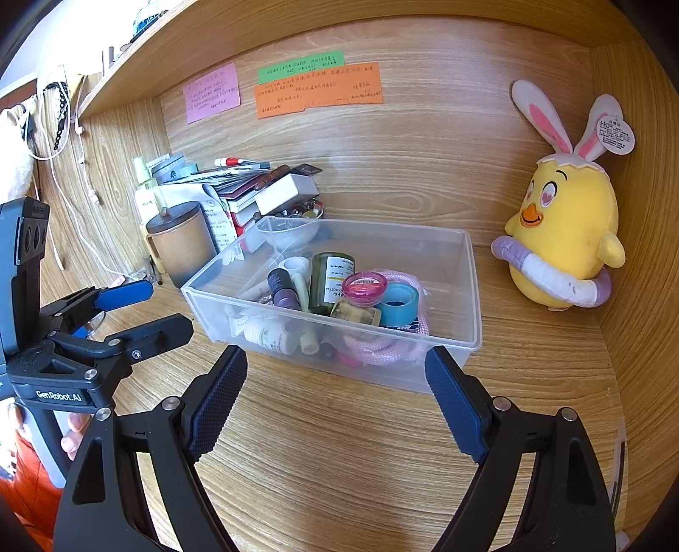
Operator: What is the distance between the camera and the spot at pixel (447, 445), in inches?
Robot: 6.1 in
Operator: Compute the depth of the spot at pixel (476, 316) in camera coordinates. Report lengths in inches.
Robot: 6.3 in
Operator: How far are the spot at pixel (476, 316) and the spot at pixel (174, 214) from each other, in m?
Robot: 0.374 m
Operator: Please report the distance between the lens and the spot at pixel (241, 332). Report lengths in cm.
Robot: 23.6 cm
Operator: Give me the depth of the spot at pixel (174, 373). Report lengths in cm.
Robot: 23.7 cm
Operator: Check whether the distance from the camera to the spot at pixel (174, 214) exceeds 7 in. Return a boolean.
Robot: true
